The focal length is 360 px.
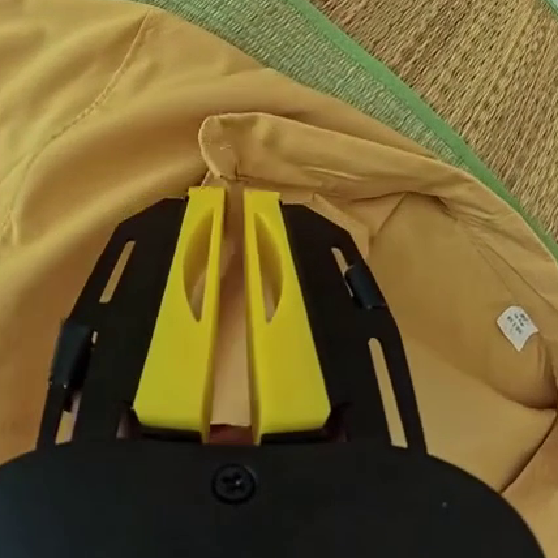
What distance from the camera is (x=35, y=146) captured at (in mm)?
148

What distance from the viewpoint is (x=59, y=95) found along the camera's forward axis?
0.487ft

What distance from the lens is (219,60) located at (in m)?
0.161

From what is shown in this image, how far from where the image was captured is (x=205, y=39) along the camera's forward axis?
160mm

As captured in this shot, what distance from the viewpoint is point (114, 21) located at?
0.484 feet

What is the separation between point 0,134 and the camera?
5.77 inches

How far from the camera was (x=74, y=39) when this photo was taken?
0.476 ft
